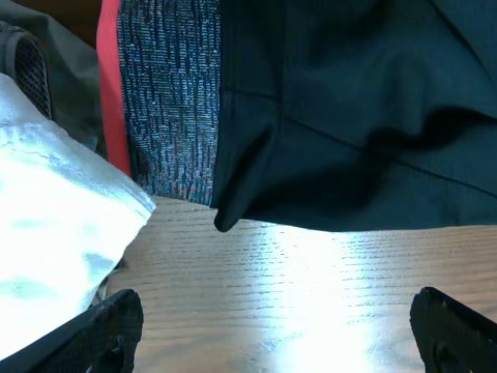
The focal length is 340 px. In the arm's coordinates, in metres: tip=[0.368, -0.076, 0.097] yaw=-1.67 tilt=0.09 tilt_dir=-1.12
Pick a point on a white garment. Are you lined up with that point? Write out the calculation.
White garment: at (49, 211)
Spot straight below the gripper: (263, 175)
Offset right in the picture ≈ -0.070 m
Offset up in the picture ≈ 0.019 m (as if seen from straight overhead; perspective puts the point's pixel below the landing spot)
Picture right, in the arm's axes = (cos(yaw), sin(yaw)) = (cos(-1.67), sin(-1.67)) = (-0.099, -0.995)
Picture up, in the arm's axes = (-sin(yaw), cos(yaw)) = (0.995, -0.099)
Move = offset right × picture right + offset up × picture up = -0.070 × (-0.099, -0.995) + 0.019 × (0.995, -0.099) = (0.026, 0.068) m
New position = tip + move = (0.368, -0.076) + (0.026, 0.068) = (0.394, -0.008) m
Length of the move = √(0.026² + 0.068²) = 0.073 m
Lined up (within 0.02 m)? 0.073 ≥ 0.02, so no
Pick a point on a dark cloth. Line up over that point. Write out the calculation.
Dark cloth: at (412, 115)
Spot straight below the gripper: (263, 175)
Offset right in the picture ≈ 0.082 m
Offset up in the picture ≈ 0.032 m
Picture right, in the arm's axes = (cos(yaw), sin(yaw)) = (cos(-1.67), sin(-1.67)) = (-0.099, -0.995)
Picture up, in the arm's axes = (-sin(yaw), cos(yaw)) = (0.995, -0.099)
Move = offset right × picture right + offset up × picture up = 0.082 × (-0.099, -0.995) + 0.032 × (0.995, -0.099) = (0.024, -0.085) m
New position = tip + move = (0.368, -0.076) + (0.024, -0.085) = (0.392, -0.161) m
Length of the move = √(0.024² + (-0.085)²) = 0.088 m
Lined up before moving (within 0.02 m)? 0.088 ≥ 0.02, so no
